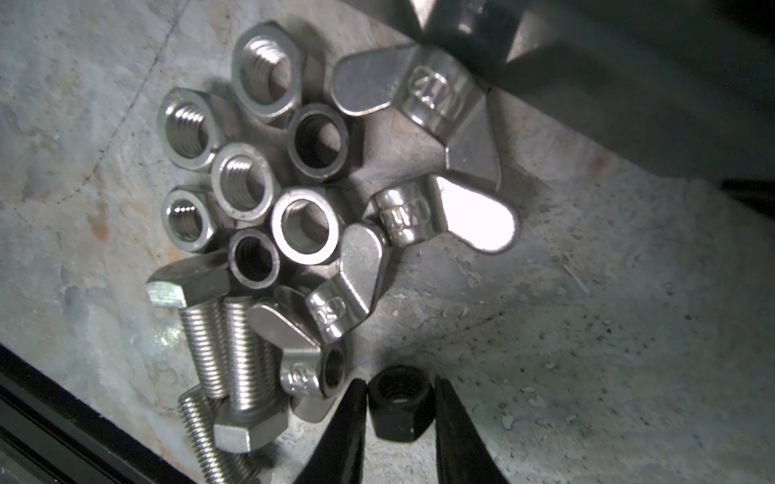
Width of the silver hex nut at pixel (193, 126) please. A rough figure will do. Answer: Roughly 3 cm
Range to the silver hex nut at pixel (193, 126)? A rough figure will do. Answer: Roughly 9 cm
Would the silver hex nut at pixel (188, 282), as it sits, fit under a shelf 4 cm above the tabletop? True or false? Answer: True
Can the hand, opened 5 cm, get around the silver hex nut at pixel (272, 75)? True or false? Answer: True
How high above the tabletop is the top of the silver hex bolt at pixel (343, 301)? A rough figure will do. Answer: Roughly 2 cm
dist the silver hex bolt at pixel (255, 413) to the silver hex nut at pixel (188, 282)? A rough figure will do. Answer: Roughly 5 cm
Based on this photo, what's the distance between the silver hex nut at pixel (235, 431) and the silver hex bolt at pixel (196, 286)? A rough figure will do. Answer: Roughly 5 cm
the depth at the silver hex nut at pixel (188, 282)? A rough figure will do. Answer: Roughly 9 cm
